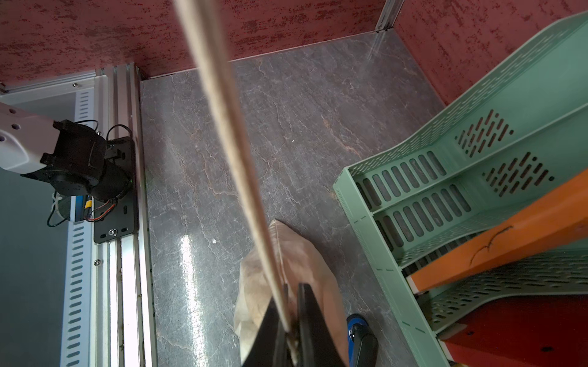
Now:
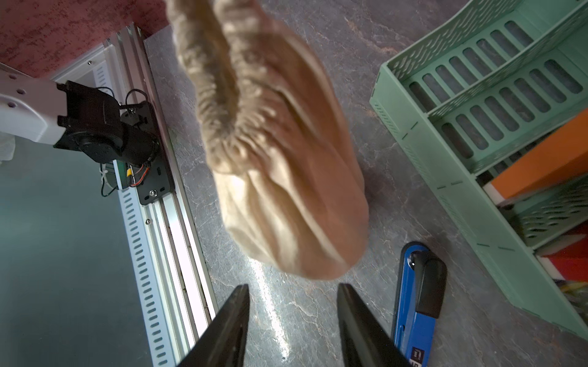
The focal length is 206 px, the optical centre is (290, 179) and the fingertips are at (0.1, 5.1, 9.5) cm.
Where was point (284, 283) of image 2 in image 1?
[235, 347]
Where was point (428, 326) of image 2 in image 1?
out of view
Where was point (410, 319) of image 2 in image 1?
out of view
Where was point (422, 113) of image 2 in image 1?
[368, 211]
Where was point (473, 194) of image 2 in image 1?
[399, 281]
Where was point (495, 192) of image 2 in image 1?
[413, 284]
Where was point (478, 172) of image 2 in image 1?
[403, 266]
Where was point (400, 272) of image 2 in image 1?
[343, 341]
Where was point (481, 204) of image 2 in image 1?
[404, 291]
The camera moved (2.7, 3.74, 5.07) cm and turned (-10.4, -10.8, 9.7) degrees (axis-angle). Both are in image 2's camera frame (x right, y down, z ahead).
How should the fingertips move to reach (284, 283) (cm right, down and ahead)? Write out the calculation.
In image 1: (235, 347)
Lens distortion: small, but non-square pixels can throw off triangulation
Depth by eye ≈ 32.6 cm
Right of the camera ≈ -0.9 cm
Down from the camera ≈ 15.4 cm
Offset = (right, down, depth) - fingertips = (-0.9, 15.4, 32.6) - (0.1, 5.1, 9.5) = (-1.0, 10.3, 23.1) cm
If I closed now, would that point be between the fingertips? no
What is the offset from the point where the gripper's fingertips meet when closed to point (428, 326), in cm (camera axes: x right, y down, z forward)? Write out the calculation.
In image 1: out of view, so can't triangulate
Depth by eye ≈ 24.1 cm
Right of the camera ≈ 16.2 cm
Down from the camera ≈ 16.1 cm
Offset = (right, down, depth) - fingertips = (16.2, 16.1, 24.1) - (0.1, 5.1, 9.5) = (16.1, 11.0, 14.6) cm
If I closed now, would that point be between the fingertips? no
